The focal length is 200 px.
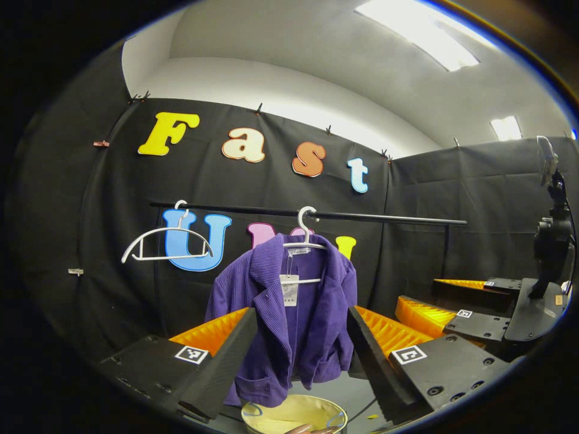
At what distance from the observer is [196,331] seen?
0.318 feet

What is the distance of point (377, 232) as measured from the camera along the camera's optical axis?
1173mm

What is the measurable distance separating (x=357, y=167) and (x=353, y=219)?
0.905m

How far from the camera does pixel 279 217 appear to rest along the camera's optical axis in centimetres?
95.6

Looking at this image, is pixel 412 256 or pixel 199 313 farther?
pixel 412 256

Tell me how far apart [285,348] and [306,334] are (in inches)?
5.91

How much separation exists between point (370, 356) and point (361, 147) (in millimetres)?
1427

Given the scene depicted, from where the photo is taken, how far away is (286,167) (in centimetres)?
99.9

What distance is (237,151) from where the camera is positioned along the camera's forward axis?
91.1cm

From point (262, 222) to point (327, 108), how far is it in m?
1.521

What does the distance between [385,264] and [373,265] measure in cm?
7.8

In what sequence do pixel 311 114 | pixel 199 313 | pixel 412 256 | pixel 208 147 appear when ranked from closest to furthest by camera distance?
pixel 199 313
pixel 208 147
pixel 412 256
pixel 311 114

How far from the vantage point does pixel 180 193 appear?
78.0 centimetres

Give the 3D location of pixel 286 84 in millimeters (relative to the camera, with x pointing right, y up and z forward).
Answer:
(-62, 1511, 1517)

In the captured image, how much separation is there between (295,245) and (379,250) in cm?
97.4

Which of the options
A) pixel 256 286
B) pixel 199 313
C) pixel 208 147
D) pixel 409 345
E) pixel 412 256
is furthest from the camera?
pixel 412 256

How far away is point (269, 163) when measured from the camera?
968 millimetres

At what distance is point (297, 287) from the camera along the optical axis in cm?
42.2

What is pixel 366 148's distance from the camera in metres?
1.259

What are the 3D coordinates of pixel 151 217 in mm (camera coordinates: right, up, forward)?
(-632, 2, 718)

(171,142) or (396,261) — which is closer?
(171,142)

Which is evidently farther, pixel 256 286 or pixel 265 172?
pixel 265 172

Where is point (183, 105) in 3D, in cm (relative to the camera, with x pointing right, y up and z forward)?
(-62.8, 72.7, 81.7)
